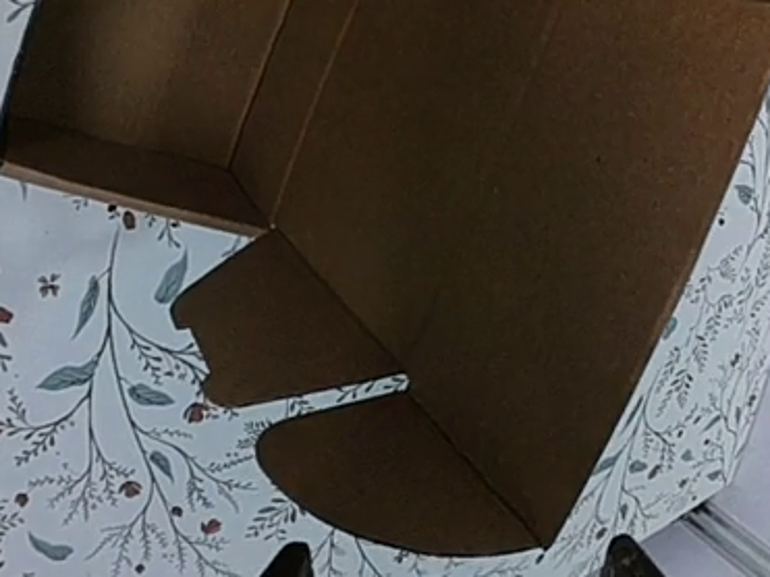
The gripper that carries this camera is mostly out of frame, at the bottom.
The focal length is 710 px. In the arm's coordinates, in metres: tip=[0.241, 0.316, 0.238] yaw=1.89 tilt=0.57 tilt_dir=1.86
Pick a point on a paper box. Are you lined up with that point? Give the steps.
Paper box: at (486, 191)
Where the gripper would land: (150, 154)
Gap right in the picture ≈ 0.055 m
Gap up in the picture ≈ 0.021 m (as if seen from straight overhead; perspective puts the point's pixel below the landing spot)
Picture right, in the arm's axes = (cos(yaw), sin(yaw)) = (cos(1.89), sin(1.89)) = (-0.314, 0.949)
Picture up, in the arm's axes = (-sin(yaw), cos(yaw)) = (-0.949, -0.314)
Move = gap right × picture right + gap up × picture up = 0.055 × (-0.314, 0.949) + 0.021 × (-0.949, -0.314) = (-0.037, 0.046) m
Target = tip + move = (0.241, 0.316) + (-0.037, 0.046) = (0.204, 0.362) m
Distance to move = √((-0.037)² + 0.046²) = 0.059 m
Lined up (within 0.02 m)? 0.059 ≥ 0.02, so no
